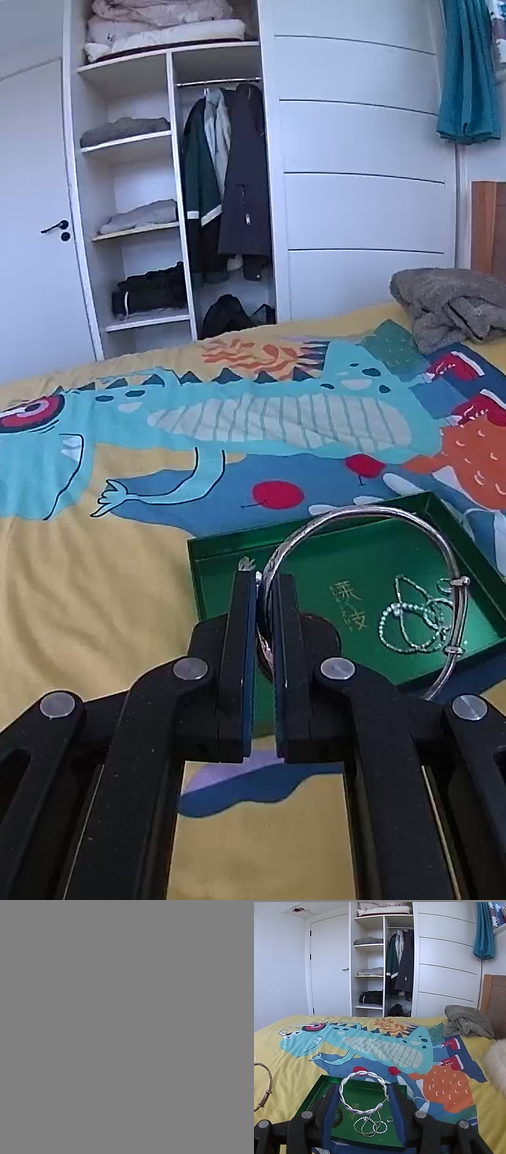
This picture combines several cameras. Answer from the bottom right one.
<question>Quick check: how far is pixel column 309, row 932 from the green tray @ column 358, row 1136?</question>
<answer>around 295cm</answer>
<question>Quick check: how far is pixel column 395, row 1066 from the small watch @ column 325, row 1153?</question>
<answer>around 42cm</answer>
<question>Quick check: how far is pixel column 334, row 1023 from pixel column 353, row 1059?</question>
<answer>around 55cm</answer>
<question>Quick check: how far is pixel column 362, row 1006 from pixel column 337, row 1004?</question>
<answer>around 81cm</answer>
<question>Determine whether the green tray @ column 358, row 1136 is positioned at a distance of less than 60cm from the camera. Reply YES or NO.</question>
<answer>YES</answer>
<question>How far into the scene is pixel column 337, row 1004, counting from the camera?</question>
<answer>around 243cm</answer>
